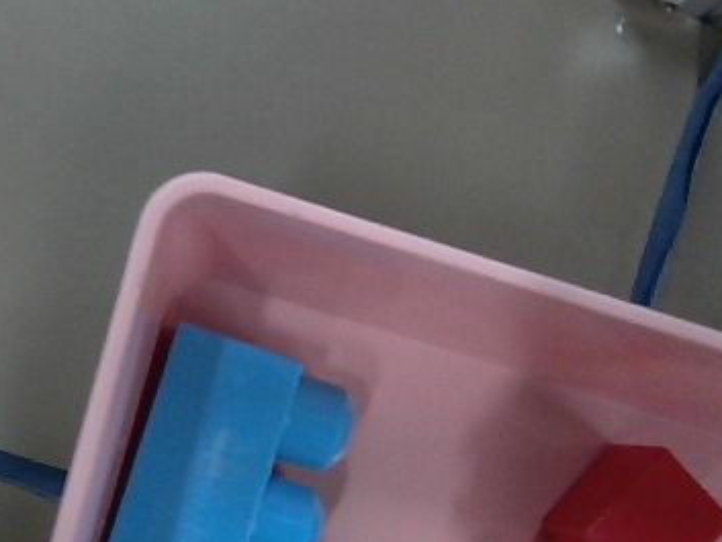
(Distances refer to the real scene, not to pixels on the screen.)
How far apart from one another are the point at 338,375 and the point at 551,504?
0.082 m

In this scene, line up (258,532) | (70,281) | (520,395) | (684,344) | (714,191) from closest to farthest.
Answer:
1. (684,344)
2. (258,532)
3. (70,281)
4. (520,395)
5. (714,191)

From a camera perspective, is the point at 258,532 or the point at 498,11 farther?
the point at 498,11

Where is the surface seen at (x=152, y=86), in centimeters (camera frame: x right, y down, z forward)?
(-6.7, -5.9, 30.4)

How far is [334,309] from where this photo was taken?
0.299 meters

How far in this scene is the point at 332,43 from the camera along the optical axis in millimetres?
317

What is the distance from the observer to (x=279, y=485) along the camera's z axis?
10.76 inches

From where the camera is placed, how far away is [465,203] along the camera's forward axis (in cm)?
32.1

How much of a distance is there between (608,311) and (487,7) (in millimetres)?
149

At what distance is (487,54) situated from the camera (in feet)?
1.072

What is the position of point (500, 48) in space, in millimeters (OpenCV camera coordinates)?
(46, -74, 328)

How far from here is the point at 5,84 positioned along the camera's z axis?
29.5cm

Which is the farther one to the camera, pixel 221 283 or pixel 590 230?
pixel 590 230

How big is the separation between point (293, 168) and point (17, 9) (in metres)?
0.101

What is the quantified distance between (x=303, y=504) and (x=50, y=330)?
0.097 meters

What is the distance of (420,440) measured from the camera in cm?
30.9

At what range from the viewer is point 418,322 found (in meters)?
0.283

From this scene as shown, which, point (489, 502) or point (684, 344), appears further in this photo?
point (489, 502)

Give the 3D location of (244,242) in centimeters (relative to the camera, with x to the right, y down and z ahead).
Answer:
(-3.0, -0.7, 24.2)

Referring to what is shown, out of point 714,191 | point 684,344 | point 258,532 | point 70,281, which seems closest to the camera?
point 684,344

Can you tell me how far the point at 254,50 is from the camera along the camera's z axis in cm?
31.2

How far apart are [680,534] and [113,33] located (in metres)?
0.233
